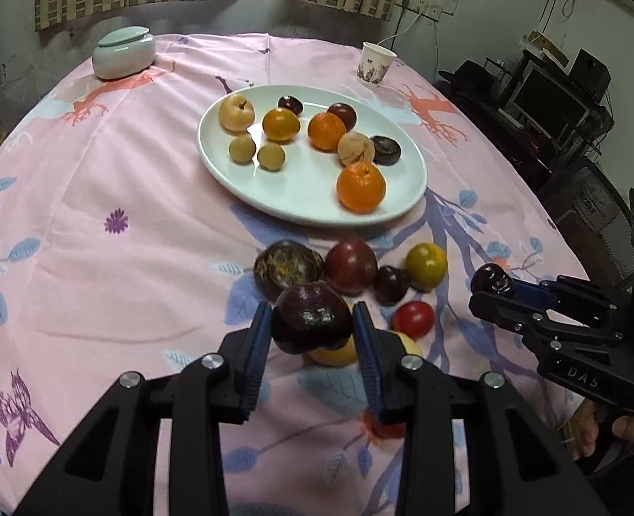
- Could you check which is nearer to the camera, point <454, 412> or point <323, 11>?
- Point <454, 412>.
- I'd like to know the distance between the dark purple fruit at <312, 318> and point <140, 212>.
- 0.193 metres.
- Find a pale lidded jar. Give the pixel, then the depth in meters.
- <124, 52>, 0.311 metres
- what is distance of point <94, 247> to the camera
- 0.182 metres.
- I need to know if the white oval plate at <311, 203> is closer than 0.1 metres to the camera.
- No.
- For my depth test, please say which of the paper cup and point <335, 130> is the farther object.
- The paper cup.
